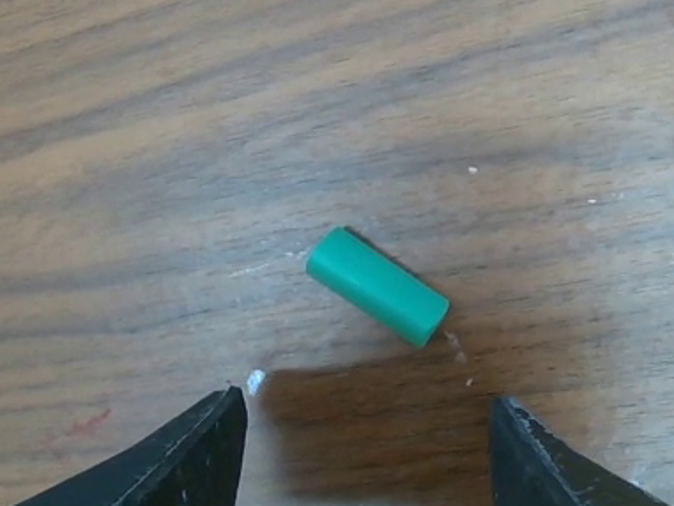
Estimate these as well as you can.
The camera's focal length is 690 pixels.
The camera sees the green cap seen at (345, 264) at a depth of 14.4 cm.
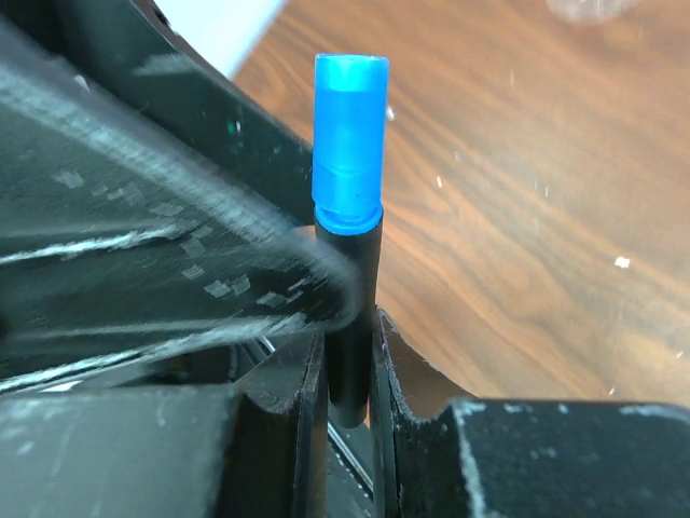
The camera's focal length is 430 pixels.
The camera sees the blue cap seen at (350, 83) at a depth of 7.6 cm.
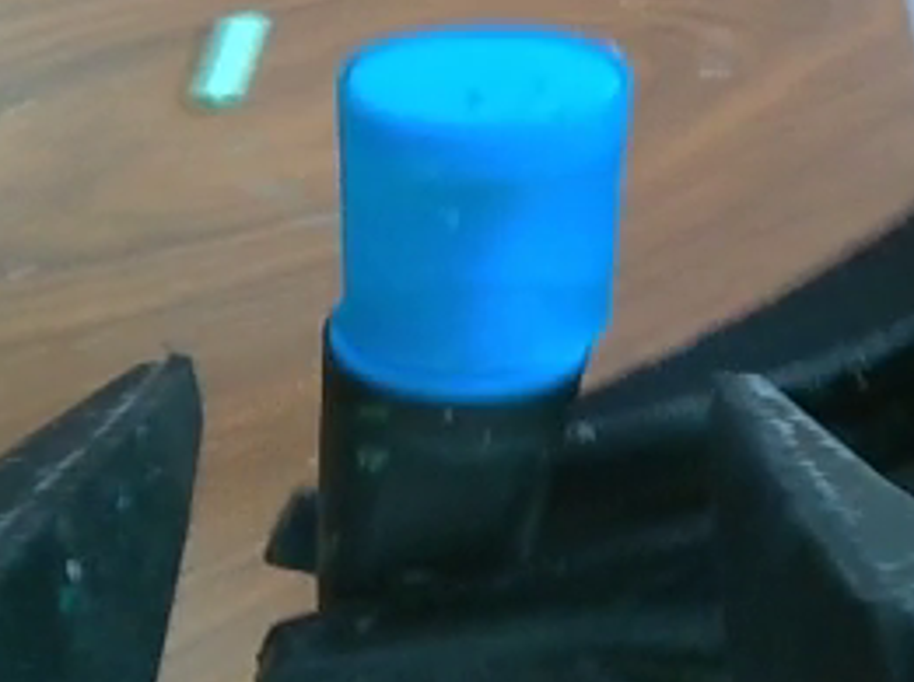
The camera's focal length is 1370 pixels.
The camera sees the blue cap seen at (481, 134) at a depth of 12.1 cm.
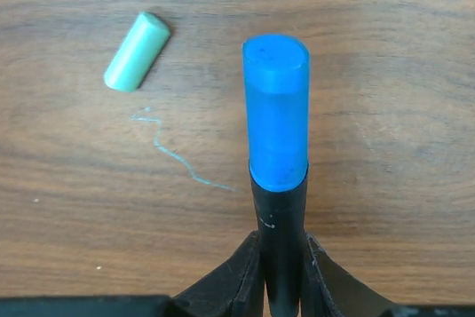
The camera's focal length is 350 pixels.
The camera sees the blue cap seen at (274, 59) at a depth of 7.2 cm.
